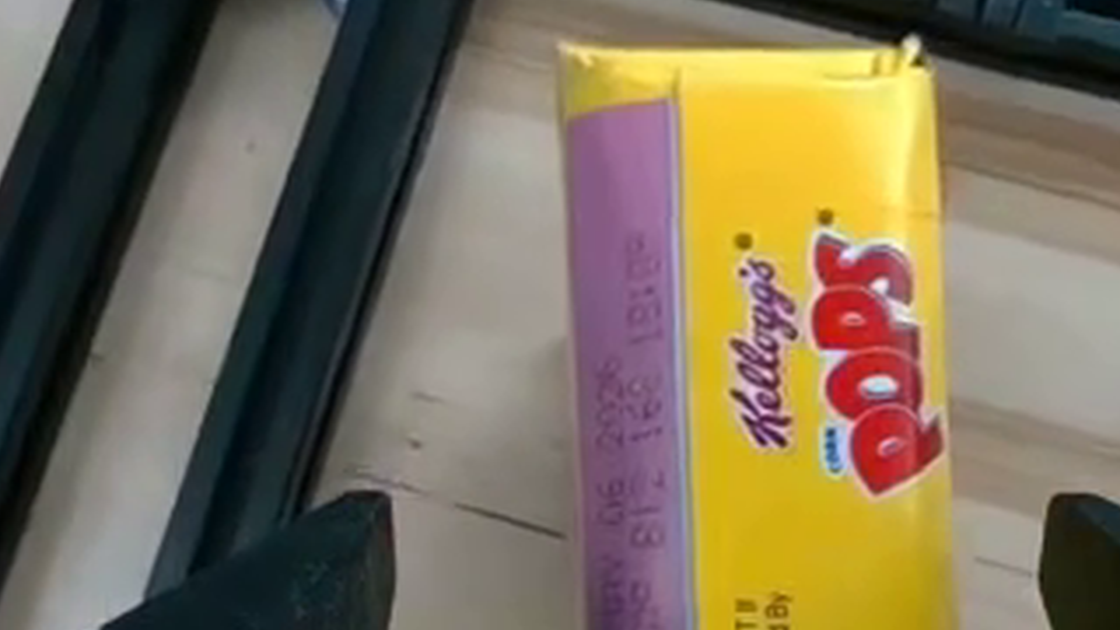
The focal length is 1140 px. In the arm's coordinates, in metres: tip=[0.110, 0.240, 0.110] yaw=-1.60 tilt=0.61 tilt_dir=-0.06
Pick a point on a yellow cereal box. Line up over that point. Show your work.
Yellow cereal box: at (768, 414)
Spot straight below the gripper: (735, 551)
Error right in the picture ≈ 0.004 m
Error up in the picture ≈ 0.012 m
Picture right, in the arm's axes = (cos(yaw), sin(yaw)) = (cos(-1.60), sin(-1.60)) = (-0.029, -1.000)
Picture up, in the arm's axes = (-sin(yaw), cos(yaw)) = (1.000, -0.029)
Move = error right × picture right + error up × picture up = 0.004 × (-0.029, -1.000) + 0.012 × (1.000, -0.029) = (0.012, -0.004) m
Target = tip + move = (0.110, 0.240) + (0.012, -0.004) = (0.122, 0.236) m
Distance to move = √(0.012² + (-0.004)²) = 0.013 m
Lined up to begin with (within 0.02 m)? 0.013 < 0.02, so yes
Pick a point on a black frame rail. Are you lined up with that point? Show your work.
Black frame rail: at (344, 239)
Spot straight below the gripper: (735, 551)
Error right in the picture ≈ -0.066 m
Error up in the picture ≈ 0.073 m
Picture right, in the arm's axes = (cos(yaw), sin(yaw)) = (cos(-1.60), sin(-1.60)) = (-0.029, -1.000)
Picture up, in the arm's axes = (-sin(yaw), cos(yaw)) = (1.000, -0.029)
Move = error right × picture right + error up × picture up = -0.066 × (-0.029, -1.000) + 0.073 × (1.000, -0.029) = (0.075, 0.064) m
Target = tip + move = (0.110, 0.240) + (0.075, 0.064) = (0.185, 0.304) m
Distance to move = √(0.075² + 0.064²) = 0.099 m
Lined up (within 0.02 m)? 0.099 ≥ 0.02, so no
